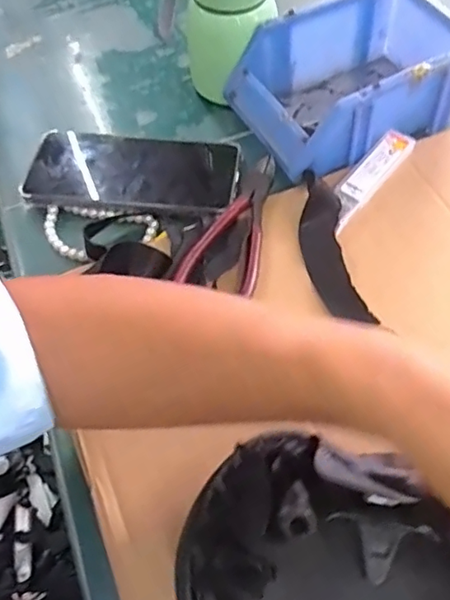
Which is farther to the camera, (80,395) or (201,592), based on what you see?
(80,395)

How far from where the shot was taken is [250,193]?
1.365 feet

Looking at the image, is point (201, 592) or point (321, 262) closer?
point (201, 592)

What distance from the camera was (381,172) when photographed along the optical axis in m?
0.416

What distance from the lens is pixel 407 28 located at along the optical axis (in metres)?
0.504

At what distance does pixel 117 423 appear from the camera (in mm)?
275

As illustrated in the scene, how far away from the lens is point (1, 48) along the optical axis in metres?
0.579

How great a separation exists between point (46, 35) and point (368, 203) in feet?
1.316

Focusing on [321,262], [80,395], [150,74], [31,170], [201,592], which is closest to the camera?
[201,592]

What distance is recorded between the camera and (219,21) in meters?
0.451

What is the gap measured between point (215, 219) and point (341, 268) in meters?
0.101

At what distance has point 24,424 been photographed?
23.6cm

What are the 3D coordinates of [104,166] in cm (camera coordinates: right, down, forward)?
(-9.6, -10.9, 45.2)

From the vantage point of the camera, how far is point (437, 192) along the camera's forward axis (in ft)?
1.383

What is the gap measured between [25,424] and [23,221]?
0.917 feet

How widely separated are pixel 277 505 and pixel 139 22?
1.740 ft

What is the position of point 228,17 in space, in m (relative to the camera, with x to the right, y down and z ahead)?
(0.004, -0.227, 0.437)

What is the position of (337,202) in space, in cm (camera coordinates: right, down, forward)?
(8.2, -7.2, 39.5)

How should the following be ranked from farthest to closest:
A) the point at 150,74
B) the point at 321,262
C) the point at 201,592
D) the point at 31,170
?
the point at 150,74
the point at 31,170
the point at 321,262
the point at 201,592

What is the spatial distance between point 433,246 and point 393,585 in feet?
0.794

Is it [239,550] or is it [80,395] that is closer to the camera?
[239,550]

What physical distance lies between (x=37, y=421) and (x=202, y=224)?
20.9cm

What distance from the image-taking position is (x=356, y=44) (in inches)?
19.54
